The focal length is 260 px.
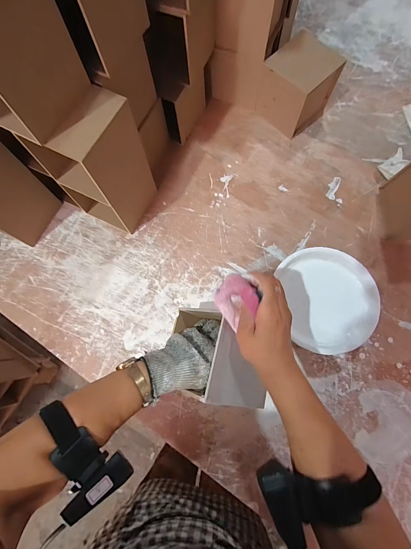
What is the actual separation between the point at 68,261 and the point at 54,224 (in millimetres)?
92

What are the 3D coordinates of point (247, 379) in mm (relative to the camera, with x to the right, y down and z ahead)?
(55, 138, 348)

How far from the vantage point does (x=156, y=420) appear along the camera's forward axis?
43.8 cm

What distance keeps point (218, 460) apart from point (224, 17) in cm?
73.6

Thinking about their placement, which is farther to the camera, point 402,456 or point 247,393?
point 402,456

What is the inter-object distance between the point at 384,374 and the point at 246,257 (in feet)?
1.012

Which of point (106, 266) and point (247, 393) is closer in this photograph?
point (247, 393)

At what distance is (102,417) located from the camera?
0.281m

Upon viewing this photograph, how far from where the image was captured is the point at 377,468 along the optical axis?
41.2cm

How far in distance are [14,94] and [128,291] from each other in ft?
1.041

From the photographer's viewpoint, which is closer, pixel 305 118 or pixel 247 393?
pixel 247 393

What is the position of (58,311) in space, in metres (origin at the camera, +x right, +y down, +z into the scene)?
(-0.274, 0.069, 0.492)

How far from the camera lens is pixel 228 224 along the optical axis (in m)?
0.530

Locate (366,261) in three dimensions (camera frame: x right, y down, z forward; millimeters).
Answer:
(305, -24, 503)

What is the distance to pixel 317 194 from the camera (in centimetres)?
54.7

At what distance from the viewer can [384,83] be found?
606 millimetres

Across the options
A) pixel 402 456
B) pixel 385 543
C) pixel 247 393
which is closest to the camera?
pixel 385 543

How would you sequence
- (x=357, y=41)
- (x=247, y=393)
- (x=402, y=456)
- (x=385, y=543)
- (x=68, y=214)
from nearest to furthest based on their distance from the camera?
(x=385, y=543), (x=247, y=393), (x=402, y=456), (x=68, y=214), (x=357, y=41)

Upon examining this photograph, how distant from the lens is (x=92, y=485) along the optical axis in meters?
0.270

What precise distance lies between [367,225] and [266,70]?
1.161 ft

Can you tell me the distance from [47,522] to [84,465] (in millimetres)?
1153

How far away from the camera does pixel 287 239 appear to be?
524 millimetres

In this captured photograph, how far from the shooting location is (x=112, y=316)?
0.487m
